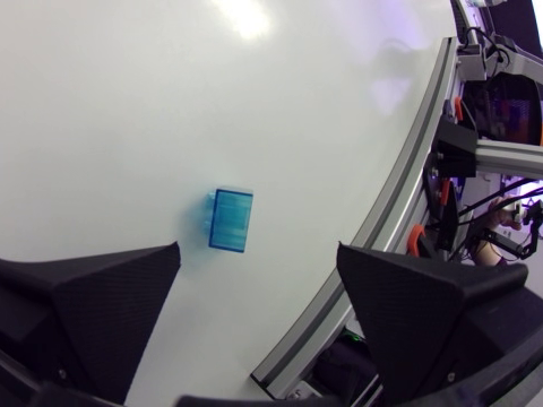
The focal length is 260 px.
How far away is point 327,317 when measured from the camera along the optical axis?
0.701 ft

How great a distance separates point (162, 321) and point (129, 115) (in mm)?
133

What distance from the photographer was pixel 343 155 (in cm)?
22.3

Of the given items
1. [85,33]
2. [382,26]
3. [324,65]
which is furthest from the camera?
[382,26]

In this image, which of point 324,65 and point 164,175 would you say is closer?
point 164,175

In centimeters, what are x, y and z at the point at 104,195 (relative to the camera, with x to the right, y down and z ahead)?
(-8.9, -0.3, 11.7)

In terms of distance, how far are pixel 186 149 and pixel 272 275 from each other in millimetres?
117

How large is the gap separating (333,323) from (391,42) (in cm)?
33.0

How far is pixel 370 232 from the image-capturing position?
249mm

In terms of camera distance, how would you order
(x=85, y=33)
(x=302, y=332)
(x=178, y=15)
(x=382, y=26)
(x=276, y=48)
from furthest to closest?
(x=382, y=26) → (x=302, y=332) → (x=276, y=48) → (x=178, y=15) → (x=85, y=33)

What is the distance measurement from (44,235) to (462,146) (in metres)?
0.40

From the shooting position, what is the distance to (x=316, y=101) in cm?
19.2

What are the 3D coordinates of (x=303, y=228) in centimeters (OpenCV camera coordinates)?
(2.6, 2.1, 20.9)

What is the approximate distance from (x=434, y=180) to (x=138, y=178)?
0.31 meters

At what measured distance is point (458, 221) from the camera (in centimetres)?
28.9

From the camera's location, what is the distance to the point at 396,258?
7.8cm

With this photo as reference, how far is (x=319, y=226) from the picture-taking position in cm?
22.0

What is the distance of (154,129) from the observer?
0.13 metres

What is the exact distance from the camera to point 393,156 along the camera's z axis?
0.918 ft

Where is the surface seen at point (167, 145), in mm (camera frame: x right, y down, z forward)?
(-58, -32, 133)

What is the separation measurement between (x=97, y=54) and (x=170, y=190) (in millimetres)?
90

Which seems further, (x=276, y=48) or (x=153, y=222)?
(x=276, y=48)
